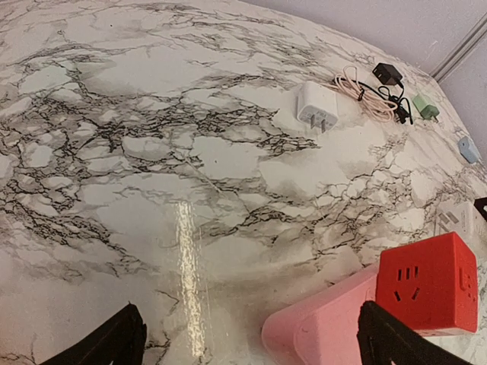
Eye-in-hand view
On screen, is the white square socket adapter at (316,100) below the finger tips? No.
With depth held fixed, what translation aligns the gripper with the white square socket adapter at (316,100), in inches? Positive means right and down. (2.7, -2.6)
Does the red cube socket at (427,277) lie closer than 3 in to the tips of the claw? No.
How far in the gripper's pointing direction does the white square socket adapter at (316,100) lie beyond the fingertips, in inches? 7.7
